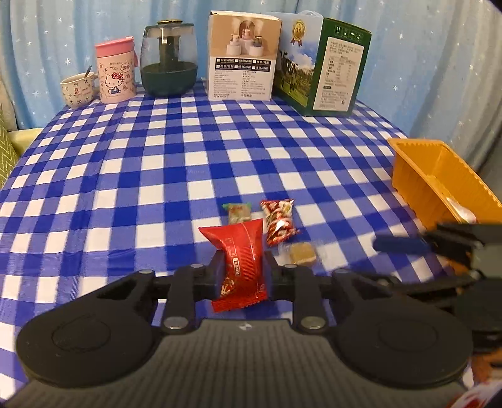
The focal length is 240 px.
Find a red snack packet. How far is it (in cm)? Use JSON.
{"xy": [239, 260], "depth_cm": 14.3}
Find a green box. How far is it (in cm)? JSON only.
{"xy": [326, 66], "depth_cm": 36.4}
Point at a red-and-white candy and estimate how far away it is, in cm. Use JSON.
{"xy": [277, 224], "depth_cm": 22.1}
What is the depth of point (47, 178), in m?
0.24
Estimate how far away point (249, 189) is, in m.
0.27
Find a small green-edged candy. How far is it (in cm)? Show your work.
Position in the image: (238, 213)
Edges: (227, 214), (251, 210)
Span in the image = √((251 - 227)² + (214 - 210)²) = 24 px
Real span ≈ 2.4 cm
Depth = focal length × real span / span in the image = 240 × 2.4 / 24 = 24.0 cm
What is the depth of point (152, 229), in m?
0.22
